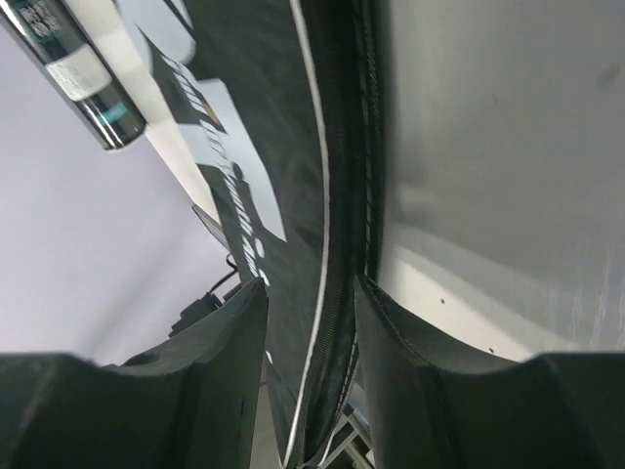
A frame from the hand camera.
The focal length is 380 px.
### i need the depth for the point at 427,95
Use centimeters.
Around 9.2 cm

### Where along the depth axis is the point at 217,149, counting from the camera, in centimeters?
Around 20.1 cm

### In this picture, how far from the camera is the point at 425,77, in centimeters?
Around 8.9 cm

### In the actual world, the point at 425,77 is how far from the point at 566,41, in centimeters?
Around 3.2 cm

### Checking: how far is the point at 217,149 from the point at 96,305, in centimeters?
Around 71.3 cm

